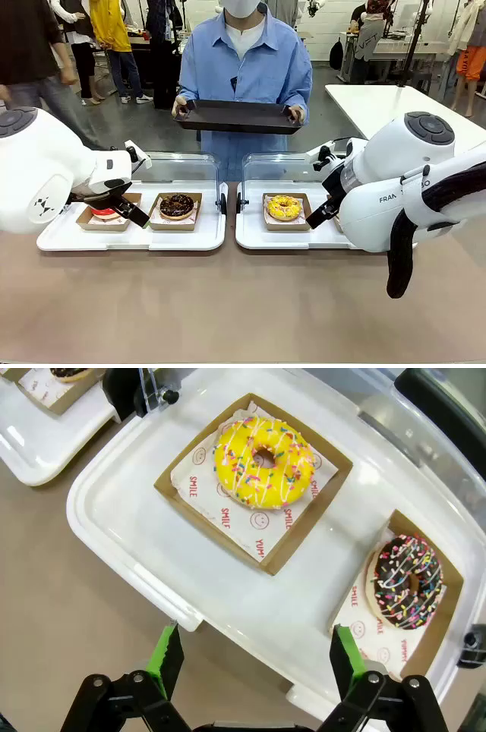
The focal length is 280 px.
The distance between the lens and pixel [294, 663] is 9.6 in.
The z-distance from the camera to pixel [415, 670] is 9.7 in.
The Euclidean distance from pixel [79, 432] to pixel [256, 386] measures 8.2 in.
